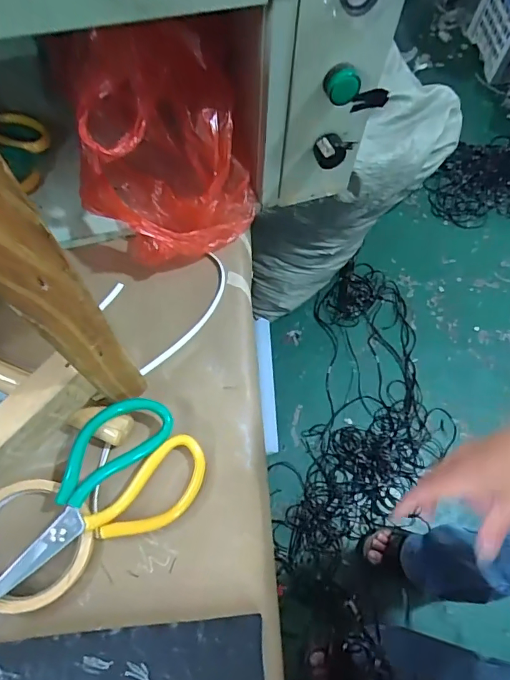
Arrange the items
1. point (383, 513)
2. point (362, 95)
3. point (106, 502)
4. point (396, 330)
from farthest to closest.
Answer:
1. point (396, 330)
2. point (383, 513)
3. point (362, 95)
4. point (106, 502)

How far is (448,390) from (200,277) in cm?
89.4

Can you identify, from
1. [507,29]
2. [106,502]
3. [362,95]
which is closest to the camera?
[106,502]

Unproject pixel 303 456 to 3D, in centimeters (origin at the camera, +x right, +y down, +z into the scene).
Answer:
(11.8, 28.2, 105.9)

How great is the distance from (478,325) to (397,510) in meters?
0.960

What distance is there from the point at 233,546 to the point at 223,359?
16.3cm

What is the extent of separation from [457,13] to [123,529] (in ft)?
6.800

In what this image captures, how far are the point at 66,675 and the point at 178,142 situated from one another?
437 millimetres

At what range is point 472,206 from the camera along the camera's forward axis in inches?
53.02

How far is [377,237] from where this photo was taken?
1.303 m

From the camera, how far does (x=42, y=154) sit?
1.624ft

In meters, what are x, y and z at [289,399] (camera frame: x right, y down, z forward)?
(0.089, 0.152, 1.115)

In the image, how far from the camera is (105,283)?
45.5 cm

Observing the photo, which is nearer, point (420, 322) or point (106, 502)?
point (106, 502)

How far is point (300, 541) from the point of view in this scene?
967 mm

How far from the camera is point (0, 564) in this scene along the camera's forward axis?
34.2cm

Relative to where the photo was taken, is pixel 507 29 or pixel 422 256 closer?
pixel 422 256

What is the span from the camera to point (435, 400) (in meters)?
1.120

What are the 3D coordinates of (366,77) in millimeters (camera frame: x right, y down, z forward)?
(93, -219, 378)

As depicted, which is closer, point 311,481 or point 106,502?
point 106,502

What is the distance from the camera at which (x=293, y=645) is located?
868 millimetres

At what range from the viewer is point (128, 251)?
465mm

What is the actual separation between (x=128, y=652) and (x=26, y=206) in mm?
295
